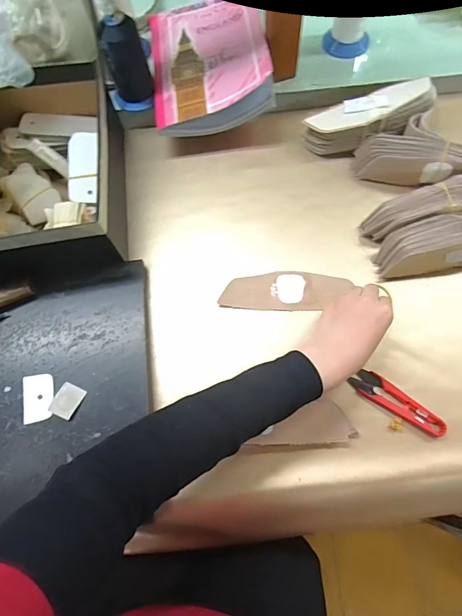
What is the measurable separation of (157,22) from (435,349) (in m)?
0.63

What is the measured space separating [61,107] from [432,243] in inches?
23.33

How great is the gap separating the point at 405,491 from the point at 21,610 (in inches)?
14.36

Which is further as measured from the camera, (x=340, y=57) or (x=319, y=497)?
(x=340, y=57)

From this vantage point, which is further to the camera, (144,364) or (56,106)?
(56,106)

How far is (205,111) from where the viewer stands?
507mm

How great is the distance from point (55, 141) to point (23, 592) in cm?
50.6

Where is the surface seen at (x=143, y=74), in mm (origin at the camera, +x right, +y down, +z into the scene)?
(-122, -325, 528)

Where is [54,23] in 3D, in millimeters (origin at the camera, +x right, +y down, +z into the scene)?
(-238, -385, 513)

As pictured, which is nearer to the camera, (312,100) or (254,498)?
(254,498)

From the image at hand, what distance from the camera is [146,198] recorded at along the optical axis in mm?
531

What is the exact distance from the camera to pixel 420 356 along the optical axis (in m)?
0.45

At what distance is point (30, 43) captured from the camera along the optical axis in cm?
48.6

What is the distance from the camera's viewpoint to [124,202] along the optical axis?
1.770 ft

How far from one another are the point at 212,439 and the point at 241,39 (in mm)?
537

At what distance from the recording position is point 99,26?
18.41 inches

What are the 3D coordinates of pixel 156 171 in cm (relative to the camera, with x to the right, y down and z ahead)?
(-10.8, -19.8, 54.8)

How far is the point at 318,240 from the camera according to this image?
0.50 metres

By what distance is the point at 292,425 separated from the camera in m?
0.41

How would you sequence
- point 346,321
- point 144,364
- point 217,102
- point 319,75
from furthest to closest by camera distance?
point 319,75 → point 217,102 → point 144,364 → point 346,321

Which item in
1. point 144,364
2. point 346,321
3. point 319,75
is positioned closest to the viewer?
point 346,321

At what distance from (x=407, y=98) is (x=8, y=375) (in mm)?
598

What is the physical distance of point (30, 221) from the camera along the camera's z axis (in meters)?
0.49
